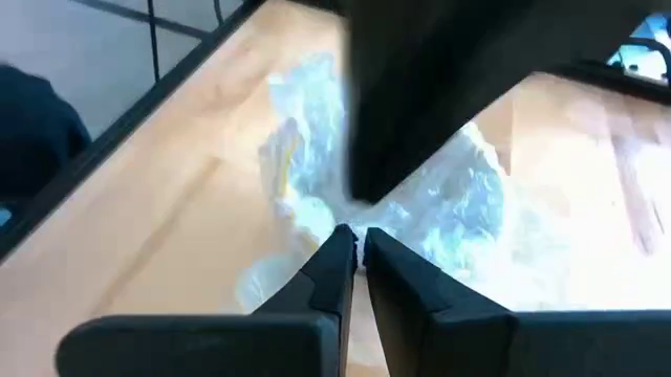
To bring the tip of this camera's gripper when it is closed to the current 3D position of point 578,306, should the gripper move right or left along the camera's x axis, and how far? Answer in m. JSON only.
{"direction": "right", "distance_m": 0.122}

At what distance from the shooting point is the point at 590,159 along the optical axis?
0.243 metres

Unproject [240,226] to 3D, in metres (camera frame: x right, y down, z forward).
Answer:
(-0.051, 0.020, 0.185)

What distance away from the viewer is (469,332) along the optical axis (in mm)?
44

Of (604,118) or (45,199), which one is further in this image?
(604,118)

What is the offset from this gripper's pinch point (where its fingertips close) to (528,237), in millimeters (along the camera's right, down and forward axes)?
(105, 10, 93)

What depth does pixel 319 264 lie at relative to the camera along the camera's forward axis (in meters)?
0.078

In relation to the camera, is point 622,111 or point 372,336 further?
point 622,111

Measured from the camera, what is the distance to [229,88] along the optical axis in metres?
0.239

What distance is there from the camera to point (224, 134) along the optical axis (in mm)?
216

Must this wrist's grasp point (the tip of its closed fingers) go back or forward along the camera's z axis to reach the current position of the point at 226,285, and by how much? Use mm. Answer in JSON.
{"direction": "forward", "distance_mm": 59}

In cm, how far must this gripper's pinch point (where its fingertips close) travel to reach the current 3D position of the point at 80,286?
14.1

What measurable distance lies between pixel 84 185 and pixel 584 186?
1.015ft

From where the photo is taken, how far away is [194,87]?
0.235 m

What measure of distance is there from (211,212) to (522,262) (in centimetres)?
17.8

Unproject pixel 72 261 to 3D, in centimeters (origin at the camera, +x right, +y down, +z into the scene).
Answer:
(-12.7, 3.5, 16.2)

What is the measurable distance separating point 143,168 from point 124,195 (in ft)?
0.063

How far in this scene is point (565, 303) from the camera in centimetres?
18.4

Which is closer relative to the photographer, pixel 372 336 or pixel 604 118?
pixel 372 336

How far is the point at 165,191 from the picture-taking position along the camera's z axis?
0.188 m

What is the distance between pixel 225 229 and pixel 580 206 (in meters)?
0.221

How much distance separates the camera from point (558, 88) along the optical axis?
286 millimetres

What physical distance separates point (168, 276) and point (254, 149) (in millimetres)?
89

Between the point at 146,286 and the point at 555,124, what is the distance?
29.5 centimetres

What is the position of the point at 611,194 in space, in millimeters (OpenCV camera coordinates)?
(188, 3, 228)
